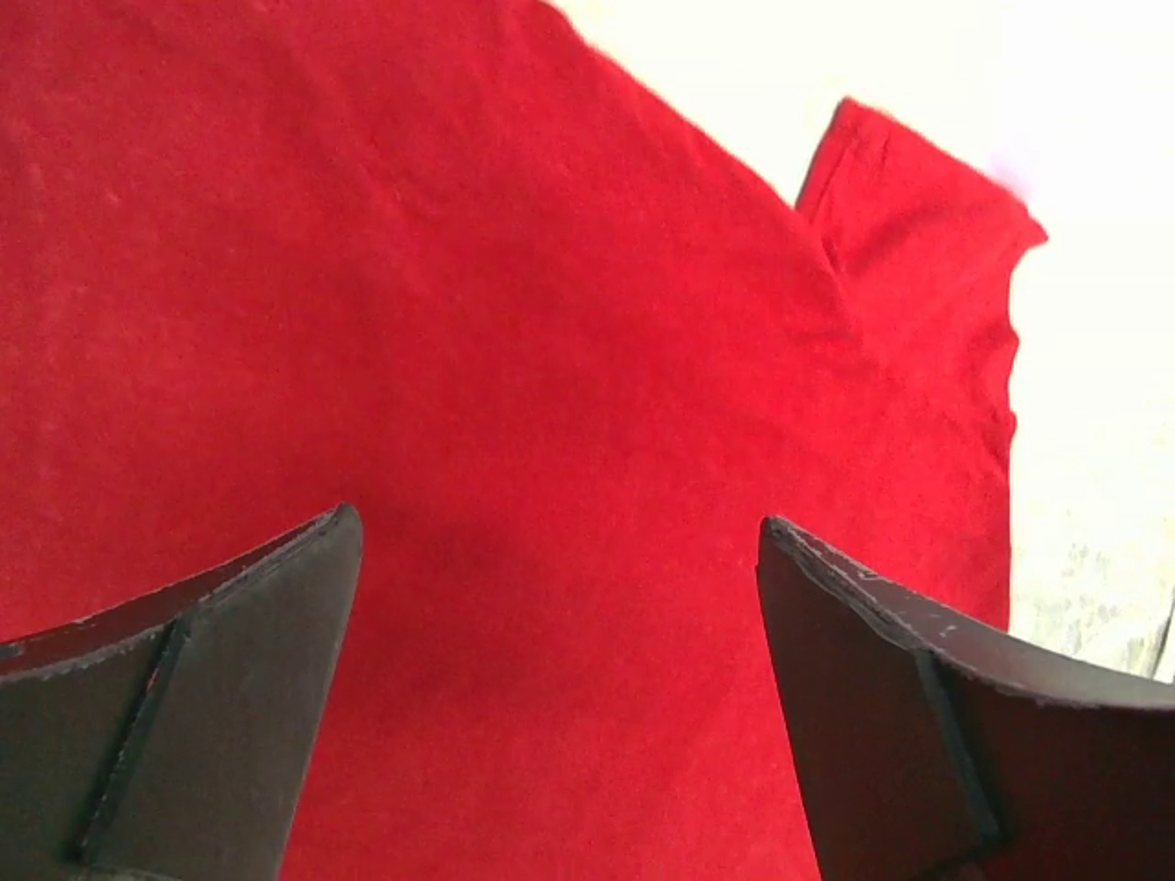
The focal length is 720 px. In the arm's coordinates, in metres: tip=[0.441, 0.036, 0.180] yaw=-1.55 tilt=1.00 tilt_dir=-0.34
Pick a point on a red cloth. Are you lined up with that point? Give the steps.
Red cloth: at (390, 256)
Going straight down, the gripper lands at: (381, 497)
Offset right in the image ≈ 0.001 m
Offset up in the image ≈ 0.097 m
Image right, in the arm's axes = (cos(yaw), sin(yaw)) = (cos(-1.55), sin(-1.55)) = (0.021, -1.000)
Image up, in the arm's axes = (-sin(yaw), cos(yaw)) = (1.000, 0.021)
Move = offset right · image right + offset up · image up = 0.001 · (0.021, -1.000) + 0.097 · (1.000, 0.021) = (0.097, 0.001) m
Goal = tip + move = (0.441, 0.036) + (0.097, 0.001) = (0.538, 0.037) m
Distance to move = √(0.097² + 0.001²) = 0.097 m
Lined up (within 0.02 m)? 0.097 ≥ 0.02, so no
